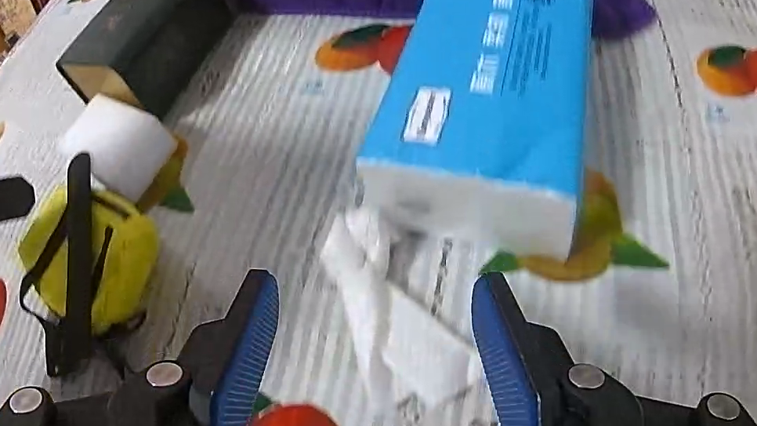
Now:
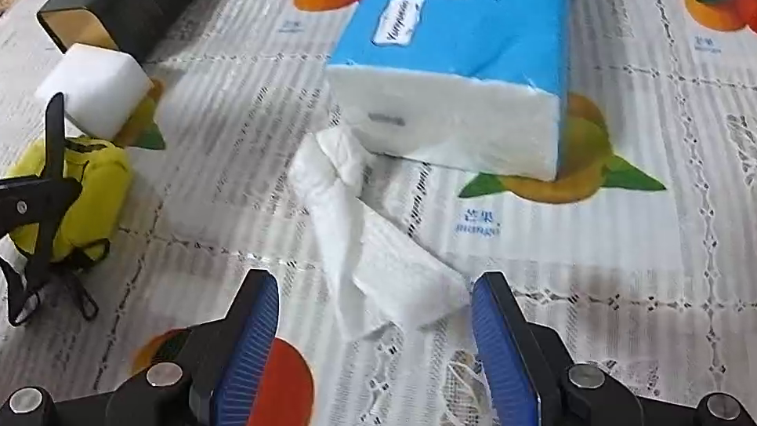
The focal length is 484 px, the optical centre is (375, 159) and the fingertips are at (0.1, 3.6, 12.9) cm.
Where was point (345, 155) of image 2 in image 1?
[373, 239]
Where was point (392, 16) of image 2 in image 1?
[421, 110]
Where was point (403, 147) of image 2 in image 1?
[427, 226]
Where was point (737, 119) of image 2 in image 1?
[741, 192]
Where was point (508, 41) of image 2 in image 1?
[531, 144]
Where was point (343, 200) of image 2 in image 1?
[371, 282]
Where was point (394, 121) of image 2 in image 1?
[420, 208]
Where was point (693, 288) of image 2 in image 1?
[689, 361]
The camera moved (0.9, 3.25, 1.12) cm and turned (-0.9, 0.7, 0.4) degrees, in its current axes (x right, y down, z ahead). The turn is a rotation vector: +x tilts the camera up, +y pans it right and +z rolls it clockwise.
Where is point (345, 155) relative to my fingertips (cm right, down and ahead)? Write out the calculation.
Match in image 1: (373, 239)
Lens distortion: small
Corrected for the turn = (373, 239) rotated by (0.9, -0.7, -0.4) degrees = (368, 231)
Disparity in y = 231 - 155 = 76 px
Pixels from centre = 231 - 159 = 72 px
Depth = (focal length * move down - pixels from centre * move ahead) / disparity = (484 * 3.25 - 72 * 1.12) / 76 = (1573 - 80.64) / 76 = 1492.36 / 76 = 19.6 cm
Right of the camera = (x - centre x) * depth / focal length = (345 - 375) * 19.6 / 484 = -1.2 cm
Down from the camera = (y - centre y) * depth / focal length = (155 - 159) * 19.6 / 484 = -0.2 cm
From the fingertips = (right, down, depth) - fingertips = (-1.2, -0.2, 19.6) - (0.1, 3.6, 12.9) = (-1.3, -3.8, 6.7) cm
Would closing now pinch that exact spot? no
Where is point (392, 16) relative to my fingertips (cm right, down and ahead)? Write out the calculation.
Match in image 1: (421, 110)
Lens distortion: small
Corrected for the turn = (421, 110) rotated by (0.9, -0.7, -0.4) degrees = (415, 102)
Disparity in y = 102 - 16 = 86 px
Pixels from centre = 102 - 159 = -57 px
Depth = (focal length * move down - pixels from centre * move ahead) / disparity = (484 * 3.25 - (-57) * 1.12) / 86 = (1573 - (-63.84)) / 86 = 1636.84 / 86 = 19.0 cm
Right of the camera ≈ 0.7 cm
Down from the camera ≈ -5.8 cm
From the fingertips = (right, down, depth) - fingertips = (0.7, -5.8, 19.0) - (0.1, 3.6, 12.9) = (0.6, -9.4, 6.1) cm
Would closing now pinch that exact spot? no
